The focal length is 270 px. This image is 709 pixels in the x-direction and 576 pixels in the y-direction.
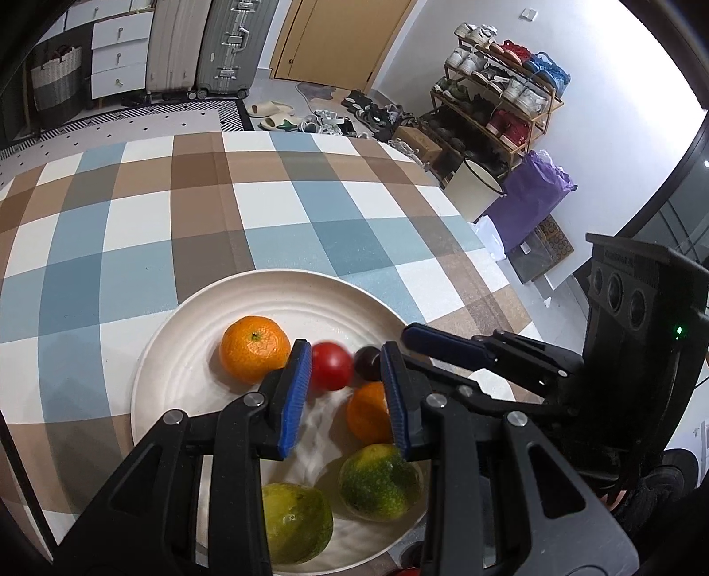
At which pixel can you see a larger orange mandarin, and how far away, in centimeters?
[255, 348], 13.6 centimeters

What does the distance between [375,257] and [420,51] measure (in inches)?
88.60

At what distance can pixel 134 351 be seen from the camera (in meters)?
0.13

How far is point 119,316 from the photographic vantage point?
13.9 centimetres

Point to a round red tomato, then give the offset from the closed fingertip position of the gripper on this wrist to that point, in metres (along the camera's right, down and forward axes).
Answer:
(330,365), offset (-0.009, 0.015, 0.019)

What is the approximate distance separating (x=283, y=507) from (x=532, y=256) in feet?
4.98

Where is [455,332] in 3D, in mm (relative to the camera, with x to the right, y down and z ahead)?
(106, 54, 249)

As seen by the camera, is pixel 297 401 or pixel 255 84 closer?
pixel 297 401

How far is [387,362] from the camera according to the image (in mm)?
107

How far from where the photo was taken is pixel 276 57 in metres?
1.47

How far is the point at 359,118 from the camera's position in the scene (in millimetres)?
1541

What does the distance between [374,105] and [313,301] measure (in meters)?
1.89

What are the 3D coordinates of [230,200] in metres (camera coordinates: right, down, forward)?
(-0.111, -0.073, 0.235)

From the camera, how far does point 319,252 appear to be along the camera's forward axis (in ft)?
0.79

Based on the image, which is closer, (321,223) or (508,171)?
(321,223)

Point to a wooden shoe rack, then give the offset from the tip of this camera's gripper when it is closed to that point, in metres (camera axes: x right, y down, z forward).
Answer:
(496, 89), offset (0.736, -0.966, 0.826)

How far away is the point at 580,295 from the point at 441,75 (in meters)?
1.92

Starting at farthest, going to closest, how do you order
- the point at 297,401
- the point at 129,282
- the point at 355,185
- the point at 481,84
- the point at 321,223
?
the point at 481,84 → the point at 355,185 → the point at 321,223 → the point at 129,282 → the point at 297,401

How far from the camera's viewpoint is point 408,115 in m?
1.60

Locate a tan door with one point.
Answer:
[336,40]

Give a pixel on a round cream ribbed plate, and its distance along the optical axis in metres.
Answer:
(265, 276), 0.174 metres

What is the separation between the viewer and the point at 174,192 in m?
0.21
